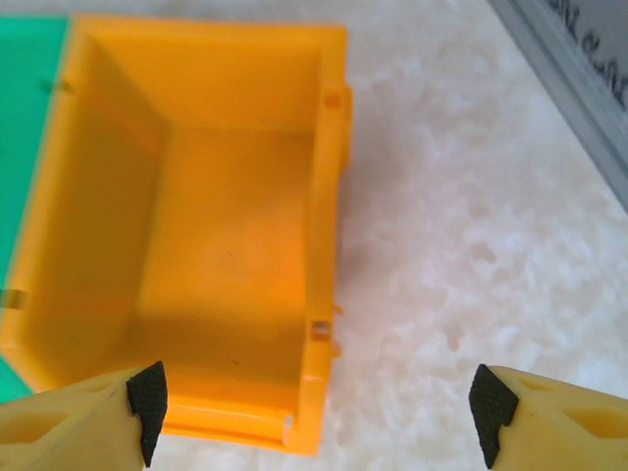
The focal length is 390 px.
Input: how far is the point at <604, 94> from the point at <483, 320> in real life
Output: I get 15.1 cm.
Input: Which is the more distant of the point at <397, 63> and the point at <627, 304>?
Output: The point at <397, 63> is further away.
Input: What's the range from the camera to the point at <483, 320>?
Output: 20.4 cm from the camera.
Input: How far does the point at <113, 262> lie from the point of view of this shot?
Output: Around 19.1 cm.
